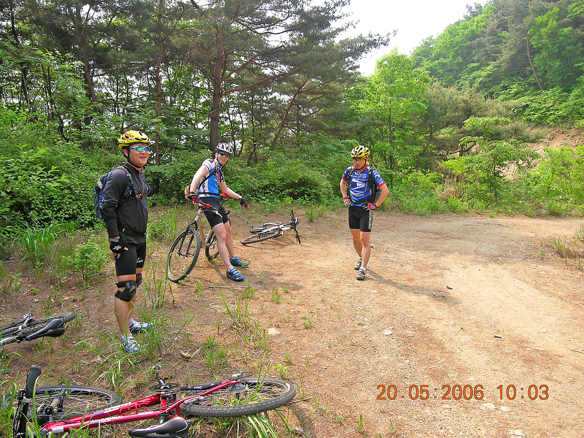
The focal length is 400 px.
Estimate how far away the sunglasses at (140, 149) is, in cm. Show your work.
Edge pixels: (129, 148), (149, 148)
Real size ≈ 16.2 cm
Size in pixels = 149 − 129 = 20 px
Distance from the camera = focal length × real size / size in pixels = 400 × 16.2 / 20 = 324.0 cm
